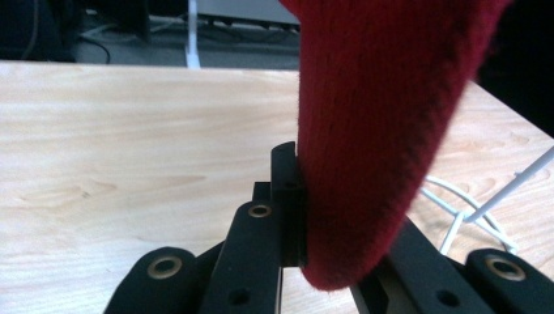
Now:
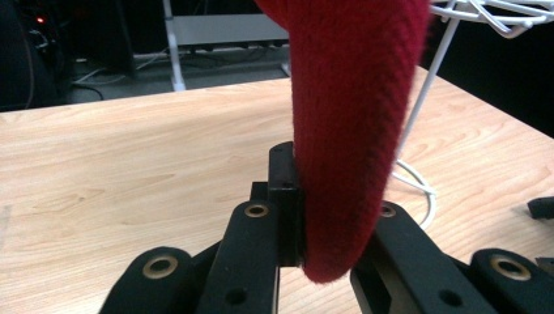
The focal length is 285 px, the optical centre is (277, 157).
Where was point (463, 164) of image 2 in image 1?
[538, 211]
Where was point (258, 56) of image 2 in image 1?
[278, 39]
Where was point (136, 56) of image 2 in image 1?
[151, 17]
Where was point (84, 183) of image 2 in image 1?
[90, 173]
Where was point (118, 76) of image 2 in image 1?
[128, 36]
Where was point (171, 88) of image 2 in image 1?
[184, 58]
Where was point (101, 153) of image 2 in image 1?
[115, 134]
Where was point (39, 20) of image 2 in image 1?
out of view
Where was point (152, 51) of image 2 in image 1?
[168, 14]
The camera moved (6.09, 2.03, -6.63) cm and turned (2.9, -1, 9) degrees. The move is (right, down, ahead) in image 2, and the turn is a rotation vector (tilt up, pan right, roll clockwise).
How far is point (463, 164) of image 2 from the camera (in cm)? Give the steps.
In image 1: (538, 211)
Lens distortion: small
With the camera's turn undone = (538, 211) rotated by (-2.9, 1, -9) degrees = (556, 184)
Shift in x = 556 - 463 = 93 px
Pixels from centre = 556 - 277 = 279 px
Depth = (focal length * move right - pixels from centre * move ahead) / shift = (285 * 6.09 - 279 * (-6.63)) / 93 = (1735.65 - (-1849.77)) / 93 = 3585.42 / 93 = 38.6 cm
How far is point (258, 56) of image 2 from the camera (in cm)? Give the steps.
In image 1: (278, 39)
Lens distortion: small
With the camera's turn undone = (278, 39) rotated by (-2.9, 1, -9) degrees = (266, 56)
Shift in x = 266 - 258 = 8 px, too small to triangulate
Depth by eye ~ 205.8 cm
